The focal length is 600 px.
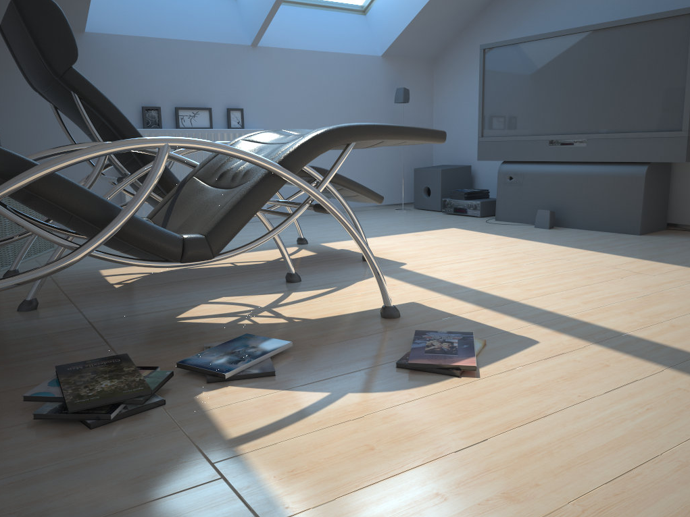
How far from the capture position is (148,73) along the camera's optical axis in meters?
4.69

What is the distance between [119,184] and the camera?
2576 millimetres

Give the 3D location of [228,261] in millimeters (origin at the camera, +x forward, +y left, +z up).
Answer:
(3426, 664, -17)

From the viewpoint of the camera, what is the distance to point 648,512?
104cm

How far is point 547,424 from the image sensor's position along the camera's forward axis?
1369 mm

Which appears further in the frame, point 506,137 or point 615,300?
point 506,137

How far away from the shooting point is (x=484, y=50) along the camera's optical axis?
4952 millimetres

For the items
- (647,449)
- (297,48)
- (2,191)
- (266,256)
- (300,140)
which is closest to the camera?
(647,449)

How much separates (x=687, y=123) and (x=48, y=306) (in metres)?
3.80

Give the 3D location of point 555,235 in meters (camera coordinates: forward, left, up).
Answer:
(4.14, -1.45, 0.16)

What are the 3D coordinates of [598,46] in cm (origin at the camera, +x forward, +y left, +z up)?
(420, -178, 149)

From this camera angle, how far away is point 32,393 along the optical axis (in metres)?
1.49

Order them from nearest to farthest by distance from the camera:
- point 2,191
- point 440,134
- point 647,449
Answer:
point 647,449 → point 2,191 → point 440,134

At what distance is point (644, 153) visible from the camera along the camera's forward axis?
13.2 feet

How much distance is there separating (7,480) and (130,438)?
0.25 meters

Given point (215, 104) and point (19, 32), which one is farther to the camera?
point (215, 104)

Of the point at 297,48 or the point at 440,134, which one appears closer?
the point at 440,134

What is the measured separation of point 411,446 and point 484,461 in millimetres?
157

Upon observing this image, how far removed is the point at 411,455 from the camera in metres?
1.24

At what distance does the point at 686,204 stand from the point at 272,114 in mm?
3370

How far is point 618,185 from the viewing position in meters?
4.17

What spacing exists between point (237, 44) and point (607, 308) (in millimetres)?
3902

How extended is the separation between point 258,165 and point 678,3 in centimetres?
375
